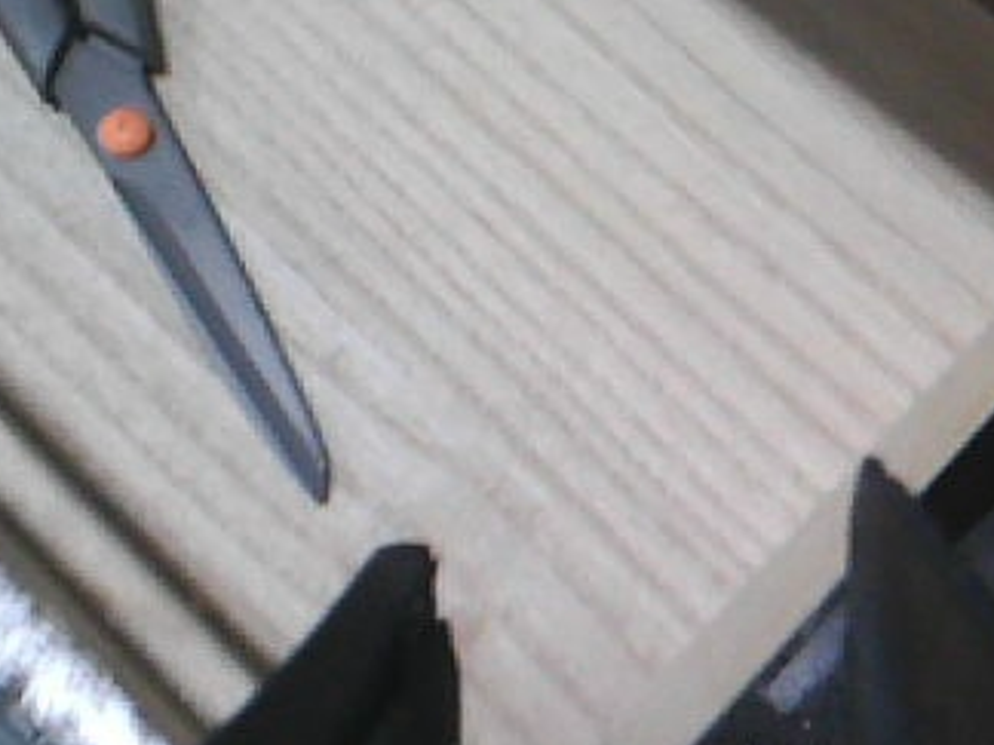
Distance, please: fingertips to the drawer at pixel 648,206. Report lengths in cm. 17.9 cm
